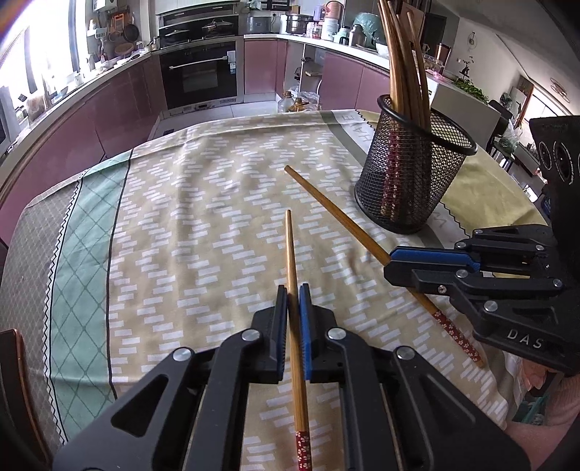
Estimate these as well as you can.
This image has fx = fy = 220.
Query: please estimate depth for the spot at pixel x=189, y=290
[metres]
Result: 0.139 metres.
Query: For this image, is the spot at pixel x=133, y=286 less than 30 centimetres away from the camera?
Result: Yes.
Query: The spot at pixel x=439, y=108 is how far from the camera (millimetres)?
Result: 533 millimetres.
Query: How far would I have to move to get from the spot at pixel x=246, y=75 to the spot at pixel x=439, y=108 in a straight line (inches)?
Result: 79.1 inches.
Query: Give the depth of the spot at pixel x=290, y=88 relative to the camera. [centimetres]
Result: 168.0 centimetres.
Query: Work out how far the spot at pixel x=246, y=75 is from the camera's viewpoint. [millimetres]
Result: 1826 millimetres.
